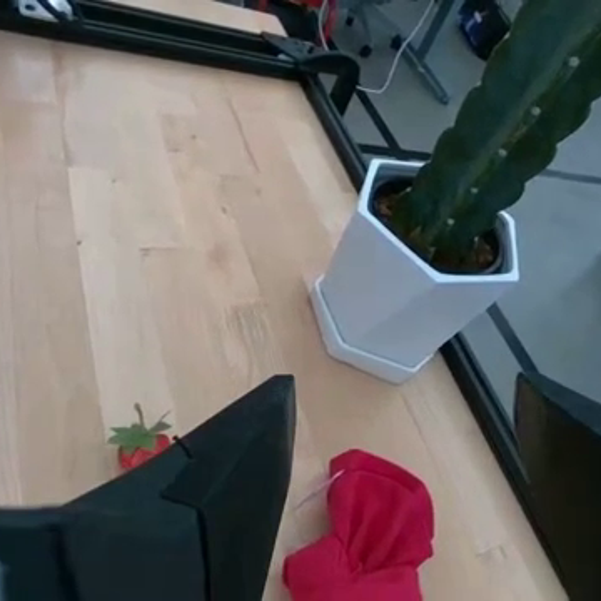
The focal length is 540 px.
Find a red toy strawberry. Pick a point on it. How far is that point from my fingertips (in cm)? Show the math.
Where the fingertips would meet: pixel (403, 395), depth ≈ 10.9 cm
Red toy strawberry: pixel (139, 439), depth ≈ 34.6 cm
Forward = object depth − fingertip depth = 34.6 − 10.9 = 23.7 cm
Right of the fingertips ≈ -14.6 cm
Down from the fingertips ≈ 6.9 cm
Straight-line distance = √(forward² + right² + down²) = √(23.7² + (-14.6)² + 6.9²) = 28.7 cm
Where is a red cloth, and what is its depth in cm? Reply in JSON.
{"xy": [358, 565], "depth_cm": 32.0}
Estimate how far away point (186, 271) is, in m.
0.45
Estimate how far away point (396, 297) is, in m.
0.39
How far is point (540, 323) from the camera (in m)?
2.11
